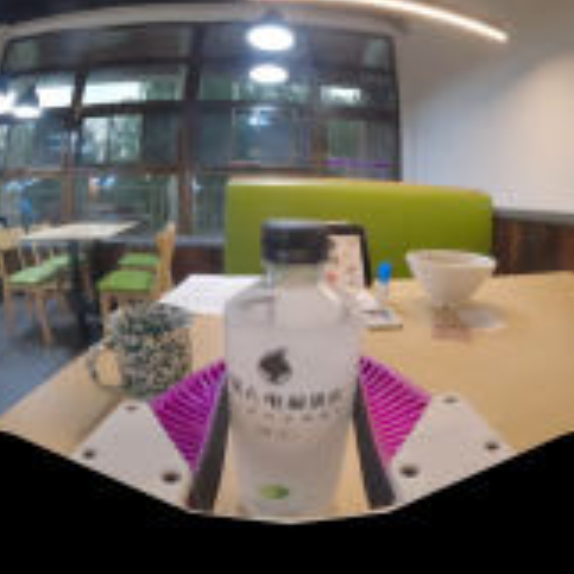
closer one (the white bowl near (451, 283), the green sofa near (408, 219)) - The white bowl
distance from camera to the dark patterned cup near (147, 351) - 26 cm
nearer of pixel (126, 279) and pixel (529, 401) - Pixel (529, 401)
